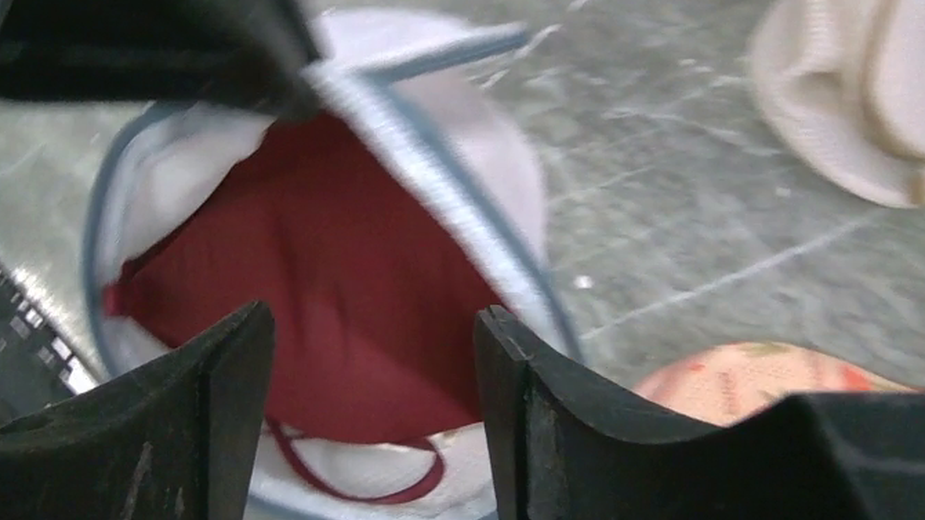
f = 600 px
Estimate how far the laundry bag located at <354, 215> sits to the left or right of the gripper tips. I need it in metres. 0.011 to the left
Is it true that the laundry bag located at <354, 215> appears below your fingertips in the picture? no
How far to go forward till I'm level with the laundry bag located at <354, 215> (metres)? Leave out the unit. 0.078
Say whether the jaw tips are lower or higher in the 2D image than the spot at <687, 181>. lower
